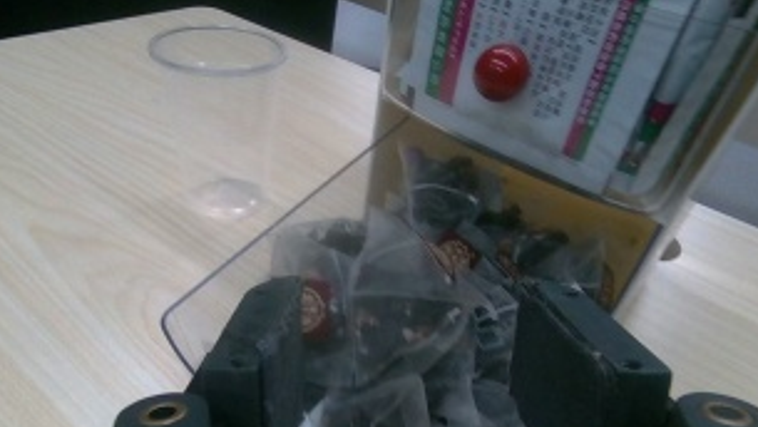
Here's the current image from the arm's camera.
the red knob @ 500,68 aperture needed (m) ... 0.017
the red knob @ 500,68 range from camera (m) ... 0.167
